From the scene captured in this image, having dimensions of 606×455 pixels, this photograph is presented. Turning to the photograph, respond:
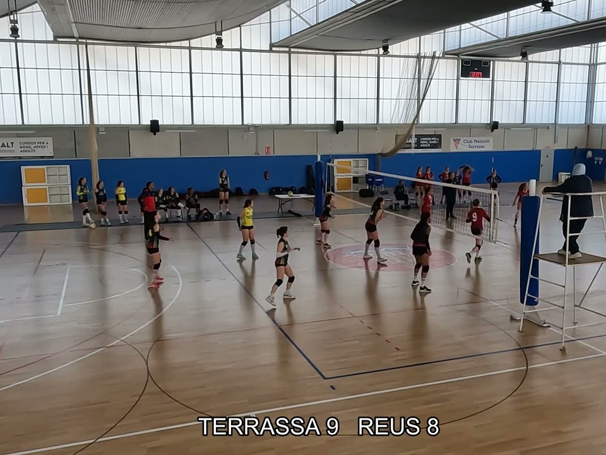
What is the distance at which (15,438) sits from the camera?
6526 mm

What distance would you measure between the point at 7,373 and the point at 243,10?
18819 millimetres

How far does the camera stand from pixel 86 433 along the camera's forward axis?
6.64 m

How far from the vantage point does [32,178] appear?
91.2 feet

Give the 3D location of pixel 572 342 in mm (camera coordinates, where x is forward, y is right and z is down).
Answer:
(9319, 4555, 1933)

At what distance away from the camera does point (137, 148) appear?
29.3 m

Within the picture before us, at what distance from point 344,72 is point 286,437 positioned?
2920 cm

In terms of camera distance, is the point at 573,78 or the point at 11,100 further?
the point at 573,78

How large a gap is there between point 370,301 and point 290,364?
3.53m

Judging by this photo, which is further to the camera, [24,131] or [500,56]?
[500,56]

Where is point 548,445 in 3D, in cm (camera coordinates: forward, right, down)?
(624, 278, 246)

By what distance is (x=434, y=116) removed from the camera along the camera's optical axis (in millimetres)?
35556

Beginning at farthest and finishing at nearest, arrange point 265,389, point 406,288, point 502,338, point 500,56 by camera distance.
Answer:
point 500,56, point 406,288, point 502,338, point 265,389

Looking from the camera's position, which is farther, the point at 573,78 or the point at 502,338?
the point at 573,78

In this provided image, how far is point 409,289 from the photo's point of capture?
1246cm

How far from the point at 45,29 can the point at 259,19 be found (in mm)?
10853

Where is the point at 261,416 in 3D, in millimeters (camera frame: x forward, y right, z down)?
(6998, -521, 2358)

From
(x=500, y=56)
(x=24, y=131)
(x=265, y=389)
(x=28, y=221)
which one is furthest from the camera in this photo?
(x=500, y=56)

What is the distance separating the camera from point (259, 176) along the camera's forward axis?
31599 millimetres

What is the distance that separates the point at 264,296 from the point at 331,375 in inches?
166

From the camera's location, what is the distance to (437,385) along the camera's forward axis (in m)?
7.75

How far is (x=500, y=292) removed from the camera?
40.1 ft

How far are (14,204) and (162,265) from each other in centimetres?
1697
